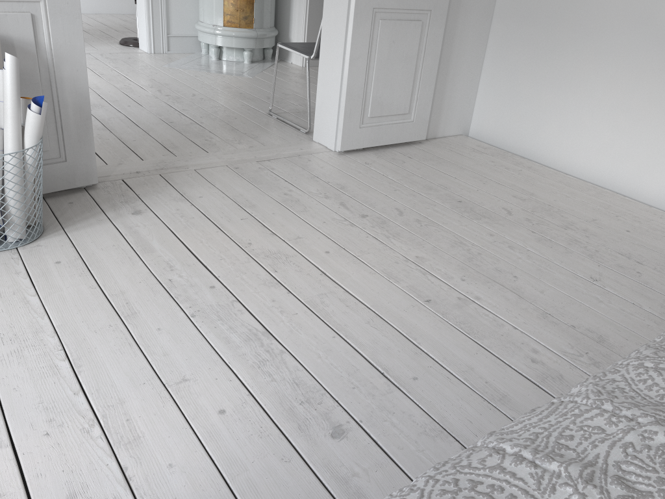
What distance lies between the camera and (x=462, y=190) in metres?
2.91

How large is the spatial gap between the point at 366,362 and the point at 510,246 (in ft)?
3.42

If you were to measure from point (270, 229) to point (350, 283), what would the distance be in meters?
0.49

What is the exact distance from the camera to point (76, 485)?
1175mm

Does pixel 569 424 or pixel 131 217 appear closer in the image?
pixel 569 424

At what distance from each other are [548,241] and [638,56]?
1.23m

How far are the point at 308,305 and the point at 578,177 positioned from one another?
218cm

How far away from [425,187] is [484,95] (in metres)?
1.20

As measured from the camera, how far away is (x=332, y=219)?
2.46m

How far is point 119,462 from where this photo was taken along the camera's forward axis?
1.24 meters

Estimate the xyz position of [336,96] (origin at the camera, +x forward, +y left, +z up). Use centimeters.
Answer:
(316, -2, 83)

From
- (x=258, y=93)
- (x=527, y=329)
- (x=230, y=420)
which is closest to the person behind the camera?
(x=230, y=420)

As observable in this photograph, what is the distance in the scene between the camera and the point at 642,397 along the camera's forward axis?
2.22 ft

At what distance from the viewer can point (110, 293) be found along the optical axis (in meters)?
1.80

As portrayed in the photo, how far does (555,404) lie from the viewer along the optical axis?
2.24 ft

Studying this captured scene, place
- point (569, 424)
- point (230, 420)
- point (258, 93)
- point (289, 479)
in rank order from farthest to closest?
point (258, 93), point (230, 420), point (289, 479), point (569, 424)

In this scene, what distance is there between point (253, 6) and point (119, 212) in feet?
11.4

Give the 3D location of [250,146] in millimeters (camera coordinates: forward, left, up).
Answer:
(3228, 460, 566)

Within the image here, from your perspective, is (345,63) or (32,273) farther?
(345,63)

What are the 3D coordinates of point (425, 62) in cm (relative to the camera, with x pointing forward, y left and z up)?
(331, -53, 106)

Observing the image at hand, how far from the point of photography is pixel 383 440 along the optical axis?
4.46 ft

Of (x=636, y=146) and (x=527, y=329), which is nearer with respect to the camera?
(x=527, y=329)

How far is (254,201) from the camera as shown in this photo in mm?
2551
